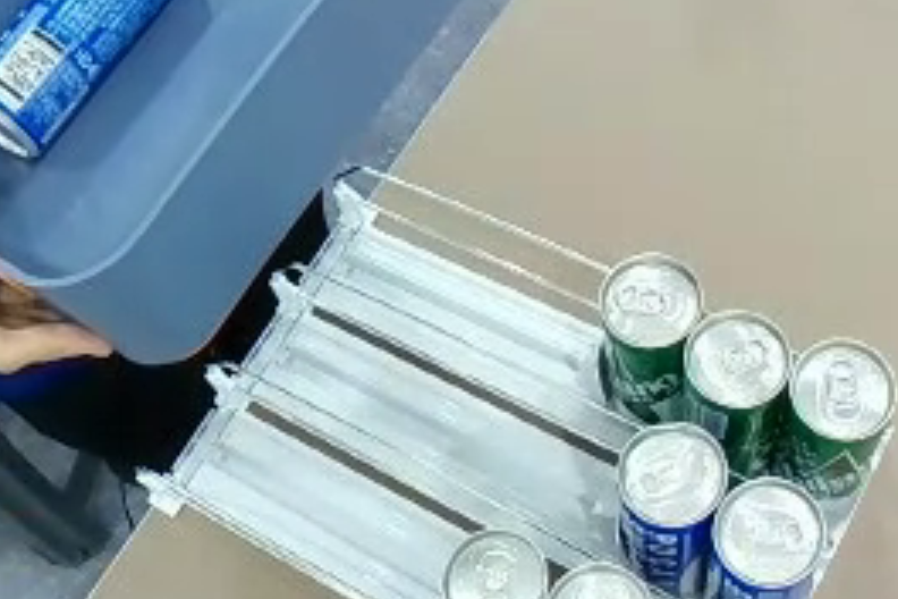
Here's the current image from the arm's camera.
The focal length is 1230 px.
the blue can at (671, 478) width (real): 4.3 centimetres
